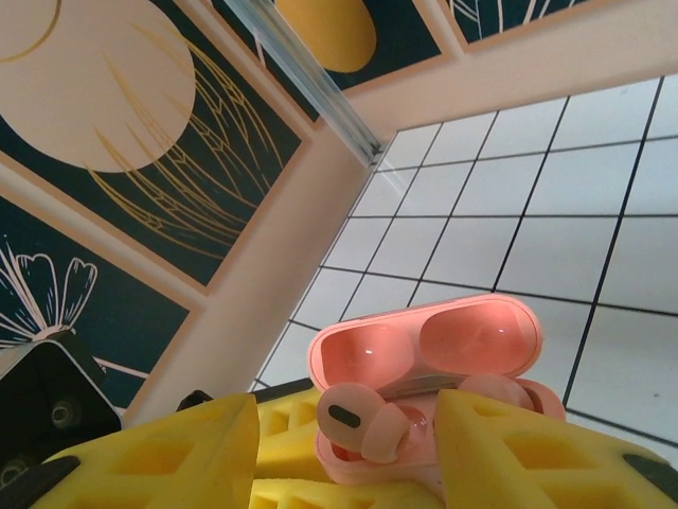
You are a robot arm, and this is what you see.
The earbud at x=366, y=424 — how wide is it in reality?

About 15 mm across.

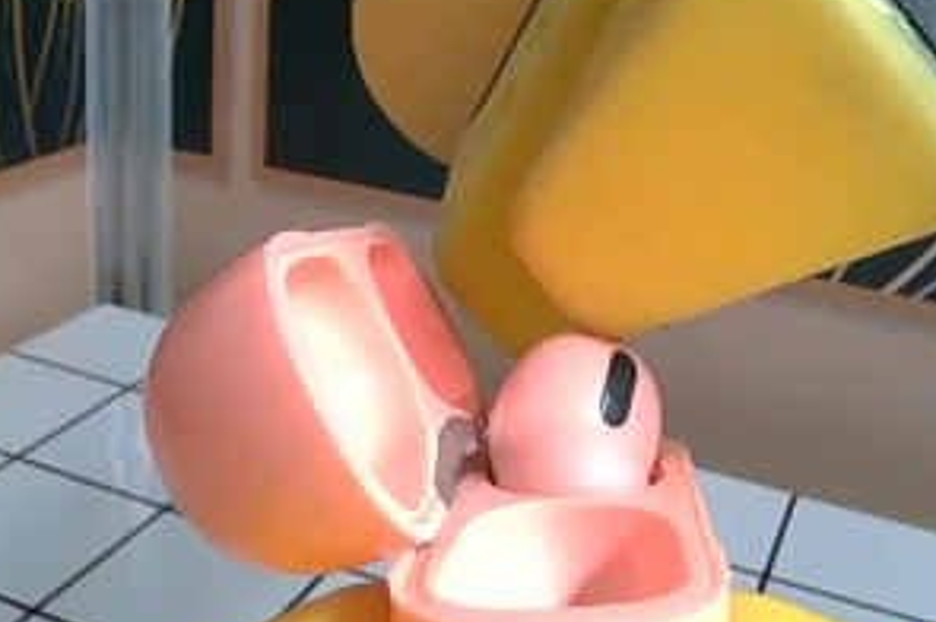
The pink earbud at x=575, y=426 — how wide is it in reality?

About 14 mm across.

